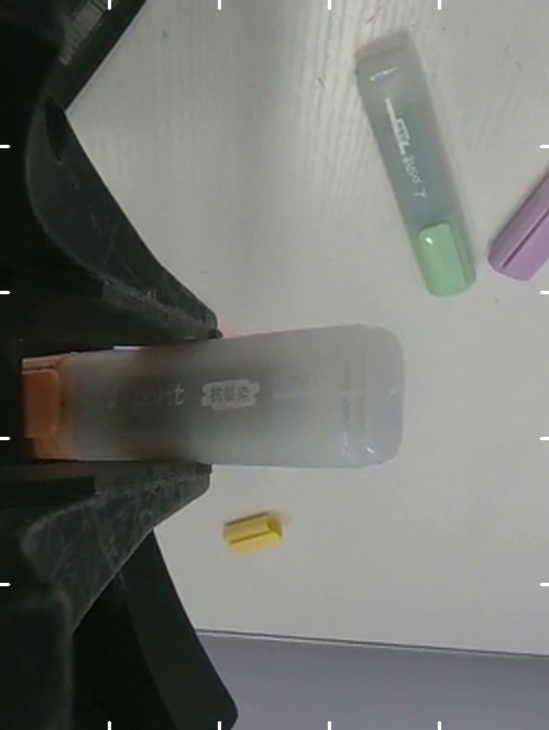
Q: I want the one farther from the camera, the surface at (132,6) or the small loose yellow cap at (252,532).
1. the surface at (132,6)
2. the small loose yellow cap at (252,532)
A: 2.
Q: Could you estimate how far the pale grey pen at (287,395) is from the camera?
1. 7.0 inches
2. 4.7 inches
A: 2.
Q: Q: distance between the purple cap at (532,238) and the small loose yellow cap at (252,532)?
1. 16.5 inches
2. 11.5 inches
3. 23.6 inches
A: 2.
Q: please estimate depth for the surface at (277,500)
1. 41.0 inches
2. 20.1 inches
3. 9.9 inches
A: 2.
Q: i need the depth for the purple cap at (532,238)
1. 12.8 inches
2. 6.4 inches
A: 1.
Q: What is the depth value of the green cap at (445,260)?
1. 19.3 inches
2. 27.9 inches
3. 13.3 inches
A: 3.
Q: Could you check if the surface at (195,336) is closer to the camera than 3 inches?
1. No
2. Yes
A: 1.
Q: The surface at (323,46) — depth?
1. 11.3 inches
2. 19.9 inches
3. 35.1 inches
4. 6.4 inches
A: 1.
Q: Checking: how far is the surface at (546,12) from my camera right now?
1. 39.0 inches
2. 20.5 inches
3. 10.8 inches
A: 3.
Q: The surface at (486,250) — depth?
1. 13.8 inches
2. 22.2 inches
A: 1.
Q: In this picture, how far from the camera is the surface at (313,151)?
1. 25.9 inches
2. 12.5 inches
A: 2.
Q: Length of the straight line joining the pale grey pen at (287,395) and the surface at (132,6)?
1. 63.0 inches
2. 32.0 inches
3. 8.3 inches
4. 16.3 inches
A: 3.
